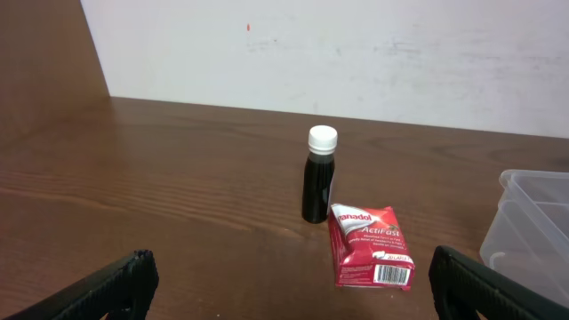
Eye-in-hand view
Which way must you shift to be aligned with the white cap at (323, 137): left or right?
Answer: Right.
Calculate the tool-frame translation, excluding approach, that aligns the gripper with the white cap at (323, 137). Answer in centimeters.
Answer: 3.8 cm to the right / 3.7 cm down.
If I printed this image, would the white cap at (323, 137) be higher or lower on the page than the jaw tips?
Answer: Higher.
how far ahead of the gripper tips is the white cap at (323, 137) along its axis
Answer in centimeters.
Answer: ~20.7 cm.
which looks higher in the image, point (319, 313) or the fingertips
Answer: The fingertips.
